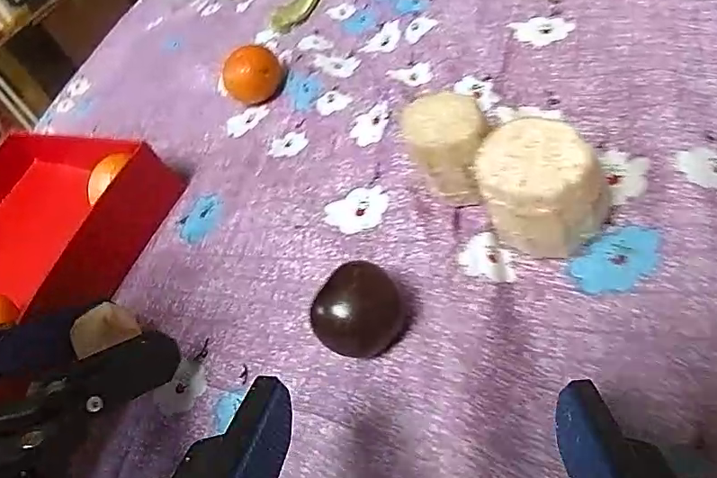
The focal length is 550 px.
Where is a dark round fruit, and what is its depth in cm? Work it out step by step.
Pixel: (356, 315)
Edge pixels: (331, 349), (387, 274)
Span in pixels = √((387 - 331)² + (349 - 274)²) = 94 px
Real span ≈ 2.7 cm
Distance = focal length × real span / span in pixels = 550 × 2.7 / 94 = 15.8 cm
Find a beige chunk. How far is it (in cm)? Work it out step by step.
Pixel: (542, 181)
Edge pixels: (519, 119), (568, 256)
Span in pixels = √((568 - 519)² + (256 - 119)²) = 145 px
Real span ≈ 4.1 cm
Distance = focal length × real span / span in pixels = 550 × 4.1 / 145 = 15.6 cm
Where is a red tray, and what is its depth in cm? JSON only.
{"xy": [22, 234], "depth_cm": 30.3}
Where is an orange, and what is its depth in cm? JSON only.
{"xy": [251, 76], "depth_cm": 26.5}
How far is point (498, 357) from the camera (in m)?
0.147
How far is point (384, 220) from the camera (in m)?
0.192
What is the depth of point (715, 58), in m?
0.184
